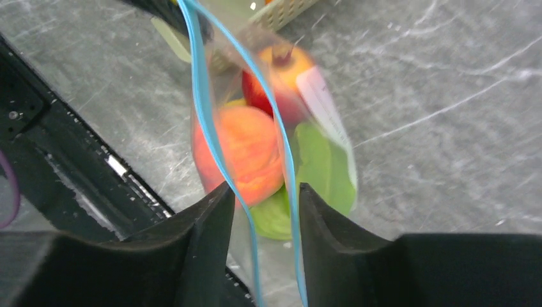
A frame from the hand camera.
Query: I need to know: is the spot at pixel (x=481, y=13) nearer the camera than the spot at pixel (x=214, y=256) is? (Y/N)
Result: N
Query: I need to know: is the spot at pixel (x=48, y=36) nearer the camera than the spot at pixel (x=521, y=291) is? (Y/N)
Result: N
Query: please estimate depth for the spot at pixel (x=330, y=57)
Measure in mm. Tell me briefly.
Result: Close to 350 mm.
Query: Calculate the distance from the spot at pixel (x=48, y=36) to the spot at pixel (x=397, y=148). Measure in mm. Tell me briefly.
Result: Best guess: 480 mm.
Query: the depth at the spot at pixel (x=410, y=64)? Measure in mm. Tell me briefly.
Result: Its depth is about 346 mm.
